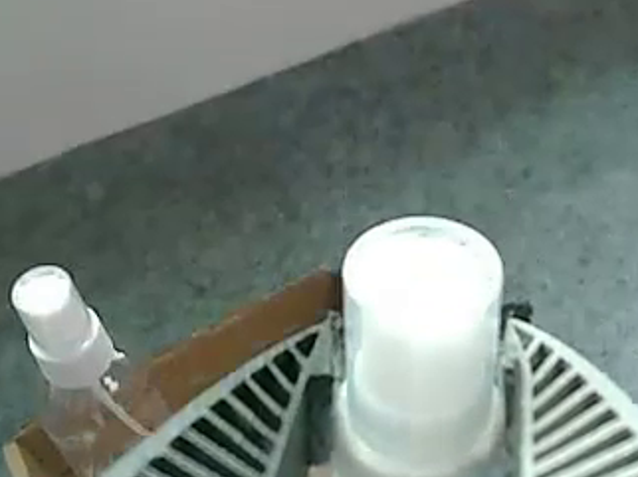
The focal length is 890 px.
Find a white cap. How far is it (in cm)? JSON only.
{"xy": [68, 341], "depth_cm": 27.2}
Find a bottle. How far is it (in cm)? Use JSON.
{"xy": [104, 406], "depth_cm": 29.7}
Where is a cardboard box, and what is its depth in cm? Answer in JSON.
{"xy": [195, 363], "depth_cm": 37.4}
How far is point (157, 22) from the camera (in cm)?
47.0
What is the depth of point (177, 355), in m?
0.365
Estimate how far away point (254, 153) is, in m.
0.494
